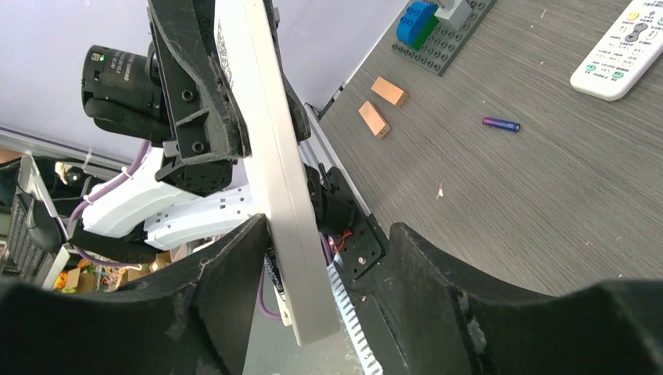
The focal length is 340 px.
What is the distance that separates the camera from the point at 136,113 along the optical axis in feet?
0.877

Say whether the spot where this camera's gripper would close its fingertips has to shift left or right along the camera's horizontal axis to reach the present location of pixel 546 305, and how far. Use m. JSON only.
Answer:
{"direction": "right", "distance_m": 0.030}

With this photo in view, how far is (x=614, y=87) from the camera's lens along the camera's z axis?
307mm

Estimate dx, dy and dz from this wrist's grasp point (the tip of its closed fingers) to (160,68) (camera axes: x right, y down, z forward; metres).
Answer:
(-0.098, -0.087, 0.047)

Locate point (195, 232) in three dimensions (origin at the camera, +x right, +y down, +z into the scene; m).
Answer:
(-0.192, 0.061, 0.471)

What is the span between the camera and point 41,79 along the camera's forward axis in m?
0.534

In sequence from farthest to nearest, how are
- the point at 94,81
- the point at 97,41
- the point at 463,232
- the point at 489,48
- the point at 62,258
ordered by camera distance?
the point at 62,258, the point at 97,41, the point at 489,48, the point at 463,232, the point at 94,81

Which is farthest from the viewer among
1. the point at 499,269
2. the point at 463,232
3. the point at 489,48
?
the point at 489,48

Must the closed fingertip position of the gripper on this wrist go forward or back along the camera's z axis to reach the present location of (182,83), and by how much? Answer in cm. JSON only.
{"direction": "forward", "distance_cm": 4.1}

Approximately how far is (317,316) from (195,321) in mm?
73

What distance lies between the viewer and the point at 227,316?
0.096 m

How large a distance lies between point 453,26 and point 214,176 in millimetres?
384

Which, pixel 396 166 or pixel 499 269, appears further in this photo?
pixel 396 166

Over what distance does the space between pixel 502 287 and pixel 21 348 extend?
83mm

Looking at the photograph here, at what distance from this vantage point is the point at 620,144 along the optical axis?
1.018 ft

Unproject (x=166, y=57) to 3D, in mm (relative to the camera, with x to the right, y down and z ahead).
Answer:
(-93, -73, 187)

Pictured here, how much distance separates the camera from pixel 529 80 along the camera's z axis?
39.0 cm

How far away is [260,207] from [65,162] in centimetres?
66.6

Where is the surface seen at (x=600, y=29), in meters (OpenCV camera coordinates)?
(0.278, -0.166, 0.348)

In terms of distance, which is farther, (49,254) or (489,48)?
(49,254)

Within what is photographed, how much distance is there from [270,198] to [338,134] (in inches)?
19.95

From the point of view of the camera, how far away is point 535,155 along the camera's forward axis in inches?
14.29

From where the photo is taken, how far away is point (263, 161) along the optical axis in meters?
0.134

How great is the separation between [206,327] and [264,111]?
0.085m

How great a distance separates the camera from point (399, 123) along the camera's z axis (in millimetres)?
525

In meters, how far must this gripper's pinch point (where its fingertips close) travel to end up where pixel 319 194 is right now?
0.310

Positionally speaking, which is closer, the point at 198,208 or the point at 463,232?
the point at 463,232
